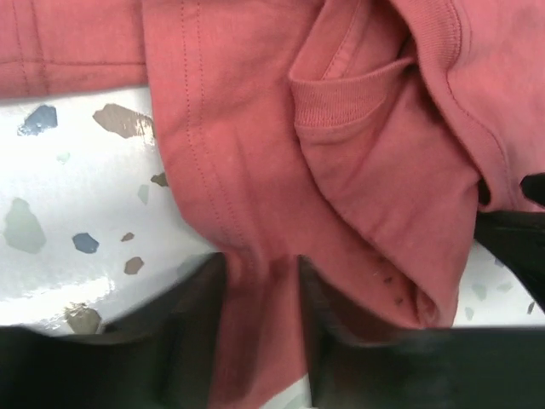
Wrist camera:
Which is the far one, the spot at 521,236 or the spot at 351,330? the spot at 521,236
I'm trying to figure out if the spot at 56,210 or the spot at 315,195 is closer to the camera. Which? the spot at 56,210
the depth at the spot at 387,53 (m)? 0.149 meters
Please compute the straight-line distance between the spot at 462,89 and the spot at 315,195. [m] 0.084 meters
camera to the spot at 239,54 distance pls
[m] 0.138 meters
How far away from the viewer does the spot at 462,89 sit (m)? 0.152 meters
